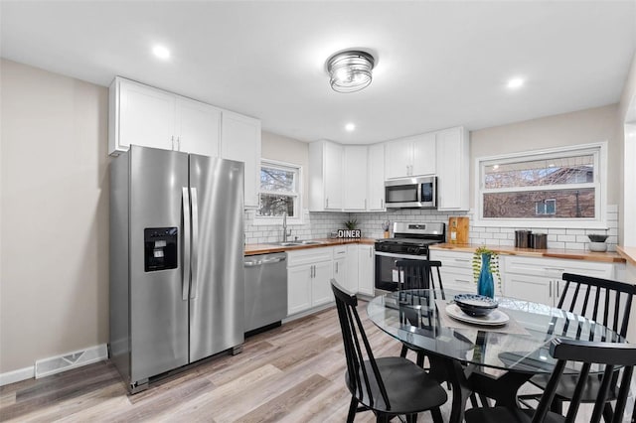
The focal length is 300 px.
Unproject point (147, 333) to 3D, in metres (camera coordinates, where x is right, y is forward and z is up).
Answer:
(-1.27, 2.27, -0.91)

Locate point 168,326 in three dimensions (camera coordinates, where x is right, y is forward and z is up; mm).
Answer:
(-1163, 2369, -892)

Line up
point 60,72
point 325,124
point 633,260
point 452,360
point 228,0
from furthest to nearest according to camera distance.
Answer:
point 325,124, point 60,72, point 633,260, point 228,0, point 452,360

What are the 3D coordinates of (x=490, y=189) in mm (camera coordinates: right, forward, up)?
(2262, 3998, 293)

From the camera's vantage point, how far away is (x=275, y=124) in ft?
12.7

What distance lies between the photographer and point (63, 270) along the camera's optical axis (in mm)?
2529

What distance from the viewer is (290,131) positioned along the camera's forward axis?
418 centimetres

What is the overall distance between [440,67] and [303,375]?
2675mm

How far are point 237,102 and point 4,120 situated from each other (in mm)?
1796

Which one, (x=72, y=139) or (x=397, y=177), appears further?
(x=397, y=177)

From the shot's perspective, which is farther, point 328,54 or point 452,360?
point 328,54

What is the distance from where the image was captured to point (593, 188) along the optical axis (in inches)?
131

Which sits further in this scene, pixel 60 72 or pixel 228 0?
pixel 60 72

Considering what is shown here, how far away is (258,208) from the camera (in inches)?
145

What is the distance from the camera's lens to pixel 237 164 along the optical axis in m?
2.79

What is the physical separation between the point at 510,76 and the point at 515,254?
176 cm

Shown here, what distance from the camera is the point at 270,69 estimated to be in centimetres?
244

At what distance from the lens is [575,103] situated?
3.12m

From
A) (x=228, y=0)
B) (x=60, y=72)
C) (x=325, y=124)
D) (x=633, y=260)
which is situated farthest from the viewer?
(x=325, y=124)

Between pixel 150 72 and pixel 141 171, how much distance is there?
0.86m

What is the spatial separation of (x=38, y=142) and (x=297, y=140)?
2964mm

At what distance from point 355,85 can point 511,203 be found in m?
2.72

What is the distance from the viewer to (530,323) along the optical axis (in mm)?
1645
